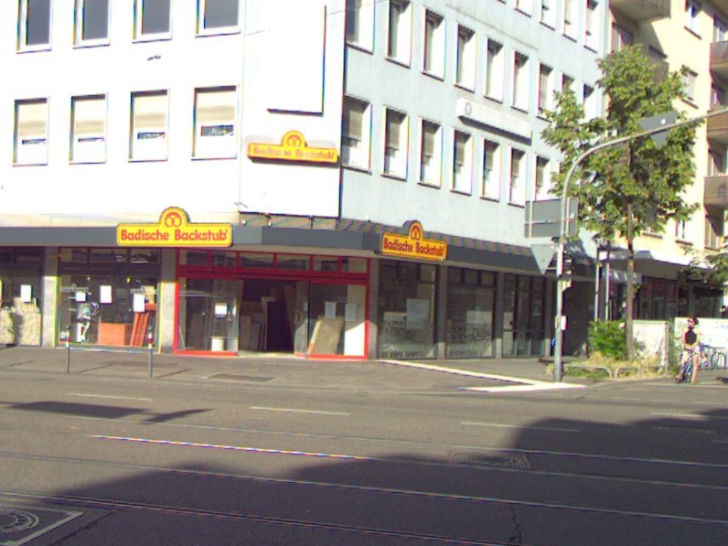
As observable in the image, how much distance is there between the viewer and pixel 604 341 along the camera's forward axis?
28.9 metres

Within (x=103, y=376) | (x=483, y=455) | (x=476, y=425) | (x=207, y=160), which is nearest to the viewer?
(x=483, y=455)

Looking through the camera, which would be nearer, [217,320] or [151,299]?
[151,299]

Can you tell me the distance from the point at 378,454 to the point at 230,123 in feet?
50.4

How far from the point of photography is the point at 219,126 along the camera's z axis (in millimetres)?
22746

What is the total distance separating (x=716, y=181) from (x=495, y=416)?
1486 inches

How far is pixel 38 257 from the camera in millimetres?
23491

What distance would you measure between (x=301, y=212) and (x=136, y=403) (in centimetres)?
1232

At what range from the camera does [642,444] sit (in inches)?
419

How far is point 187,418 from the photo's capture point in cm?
1014

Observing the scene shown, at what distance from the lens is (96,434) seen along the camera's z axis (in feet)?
27.9

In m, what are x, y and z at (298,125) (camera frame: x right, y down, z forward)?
(-1.70, -3.58, 23.04)

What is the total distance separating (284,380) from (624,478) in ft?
31.8

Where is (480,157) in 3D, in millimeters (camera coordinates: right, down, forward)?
(3584, -3528, 30449)

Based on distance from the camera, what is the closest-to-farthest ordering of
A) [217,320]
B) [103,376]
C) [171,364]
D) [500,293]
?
1. [103,376]
2. [171,364]
3. [217,320]
4. [500,293]

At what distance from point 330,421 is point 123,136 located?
14519 millimetres

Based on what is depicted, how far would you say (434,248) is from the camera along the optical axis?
24.4 metres

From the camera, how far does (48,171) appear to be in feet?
77.0

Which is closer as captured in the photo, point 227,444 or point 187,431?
point 227,444

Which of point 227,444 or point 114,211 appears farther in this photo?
point 114,211

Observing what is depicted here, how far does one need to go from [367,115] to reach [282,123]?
3.06 meters

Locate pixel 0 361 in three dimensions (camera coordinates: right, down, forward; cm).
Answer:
(-759, 178, 1789)

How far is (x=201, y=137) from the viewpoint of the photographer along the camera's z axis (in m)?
22.9
